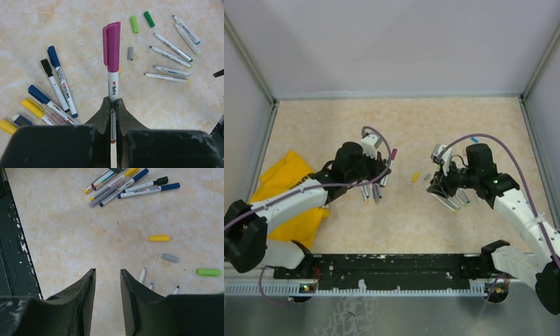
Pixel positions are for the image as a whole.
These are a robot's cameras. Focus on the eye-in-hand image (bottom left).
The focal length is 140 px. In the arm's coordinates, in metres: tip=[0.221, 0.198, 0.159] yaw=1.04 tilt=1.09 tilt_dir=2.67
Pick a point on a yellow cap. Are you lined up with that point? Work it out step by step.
Yellow cap: at (159, 238)
Spot straight below the gripper: (116, 277)
Gap right in the image ≈ 0.092 m
Gap up in the image ≈ 0.081 m
Image right, in the arm's axes = (cos(yaw), sin(yaw)) = (cos(1.04), sin(1.04)) = (0.506, 0.862)
Image up, in the arm's axes = (-sin(yaw), cos(yaw)) = (-0.862, 0.506)
Move = gap right × image right + gap up × image up = 0.092 × (0.506, 0.862) + 0.081 × (-0.862, 0.506) = (-0.023, 0.120) m
Goal = tip + move = (0.221, 0.198) + (-0.023, 0.120) = (0.198, 0.318) m
Length of the move = √((-0.023)² + 0.120²) = 0.122 m
Lined up (within 0.02 m)? 0.122 ≥ 0.02, so no
